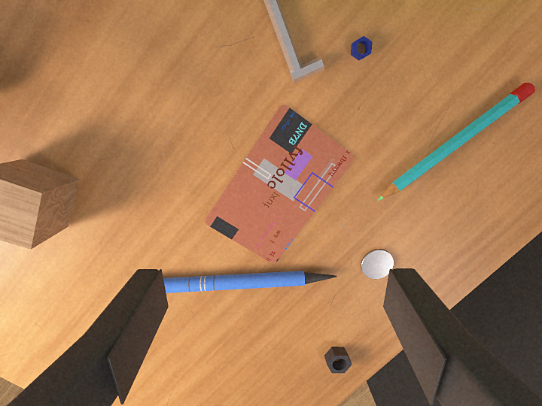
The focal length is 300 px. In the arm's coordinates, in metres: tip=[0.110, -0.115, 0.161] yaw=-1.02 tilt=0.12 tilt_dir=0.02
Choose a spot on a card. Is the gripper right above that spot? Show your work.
Card: at (279, 185)
Spot straight below the gripper: (266, 209)
Offset right in the picture ≈ 0.008 m
Offset up in the picture ≈ 0.015 m
Picture right, in the arm's axes = (cos(yaw), sin(yaw)) = (cos(-1.02), sin(-1.02)) = (0.523, -0.852)
Picture up, in the arm's axes = (-sin(yaw), cos(yaw)) = (0.852, 0.523)
Move = offset right × picture right + offset up × picture up = 0.008 × (0.523, -0.852) + 0.015 × (0.852, 0.523) = (0.017, 0.001) m
New position = tip + move = (0.110, -0.115) + (0.017, 0.001) = (0.127, -0.114) m
Distance to move = √(0.017² + 0.001²) = 0.017 m
Lined up (within 0.02 m)? 0.017 < 0.02, so yes
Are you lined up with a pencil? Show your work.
Pencil: at (461, 138)
Spot straight below the gripper: (266, 209)
Offset right in the picture ≈ 0.111 m
Offset up in the picture ≈ 0.042 m
Picture right, in the arm's axes = (cos(yaw), sin(yaw)) = (cos(-1.02), sin(-1.02)) = (0.523, -0.852)
Picture up, in the arm's axes = (-sin(yaw), cos(yaw)) = (0.852, 0.523)
Move = offset right × picture right + offset up × picture up = 0.111 × (0.523, -0.852) + 0.042 × (0.852, 0.523) = (0.094, -0.073) m
New position = tip + move = (0.110, -0.115) + (0.094, -0.073) = (0.204, -0.188) m
Distance to move = √(0.094² + (-0.073)²) = 0.119 m
Lined up (within 0.02 m)? 0.119 ≥ 0.02, so no
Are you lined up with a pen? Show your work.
Pen: at (242, 281)
Spot straight below the gripper: (266, 209)
Offset right in the picture ≈ -0.016 m
Offset up in the picture ≈ -0.045 m
Picture right, in the arm's axes = (cos(yaw), sin(yaw)) = (cos(-1.02), sin(-1.02)) = (0.523, -0.852)
Picture up, in the arm's axes = (-sin(yaw), cos(yaw)) = (0.852, 0.523)
Move = offset right × picture right + offset up × picture up = -0.016 × (0.523, -0.852) + (-0.045) × (0.852, 0.523) = (-0.047, -0.010) m
New position = tip + move = (0.110, -0.115) + (-0.047, -0.010) = (0.063, -0.125) m
Distance to move = √((-0.047)² + (-0.010)²) = 0.048 m
Lined up (within 0.02 m)? 0.048 ≥ 0.02, so no
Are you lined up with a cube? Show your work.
Cube: at (34, 202)
Spot straight below the gripper: (266, 209)
Offset right in the picture ≈ -0.114 m
Offset up in the picture ≈ 0.016 m
Picture right, in the arm's axes = (cos(yaw), sin(yaw)) = (cos(-1.02), sin(-1.02)) = (0.523, -0.852)
Picture up, in the arm's axes = (-sin(yaw), cos(yaw)) = (0.852, 0.523)
Move = offset right × picture right + offset up × picture up = -0.114 × (0.523, -0.852) + 0.016 × (0.852, 0.523) = (-0.046, 0.105) m
New position = tip + move = (0.110, -0.115) + (-0.046, 0.105) = (0.064, -0.010) m
Distance to move = √((-0.046)² + 0.105²) = 0.115 m
Lined up (within 0.02 m)? 0.115 ≥ 0.02, so no
